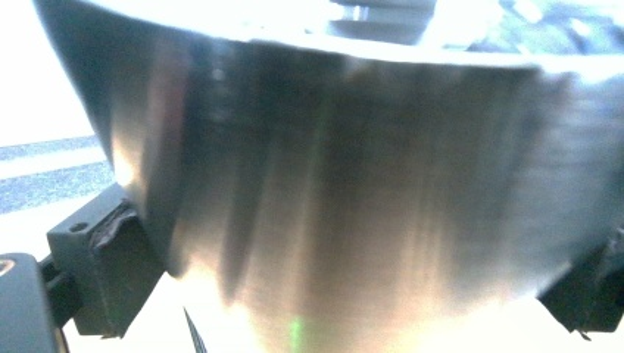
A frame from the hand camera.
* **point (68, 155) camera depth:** 1.50 m
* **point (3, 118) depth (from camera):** 1.33 m
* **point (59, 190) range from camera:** 1.30 m
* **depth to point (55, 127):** 1.45 m
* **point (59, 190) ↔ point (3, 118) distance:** 0.40 m
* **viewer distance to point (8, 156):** 1.41 m
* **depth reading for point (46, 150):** 1.47 m
